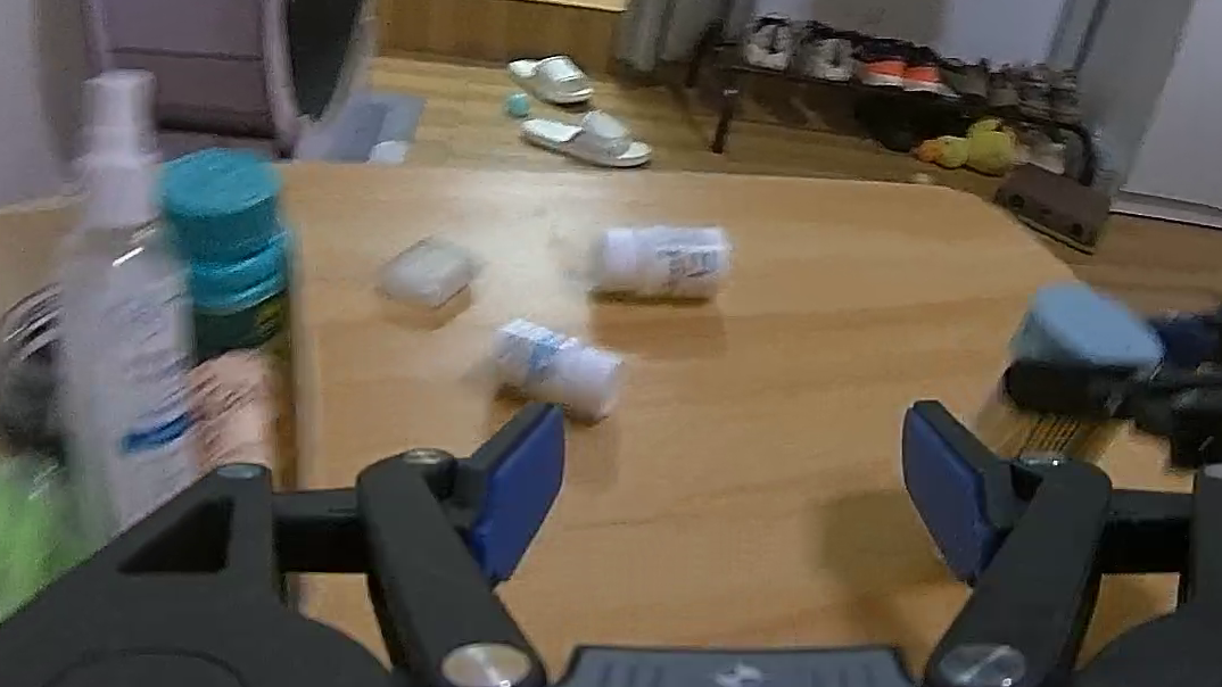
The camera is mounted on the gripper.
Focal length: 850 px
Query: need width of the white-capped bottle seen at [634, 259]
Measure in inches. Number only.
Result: 1.3
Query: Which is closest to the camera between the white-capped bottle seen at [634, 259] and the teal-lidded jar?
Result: teal-lidded jar
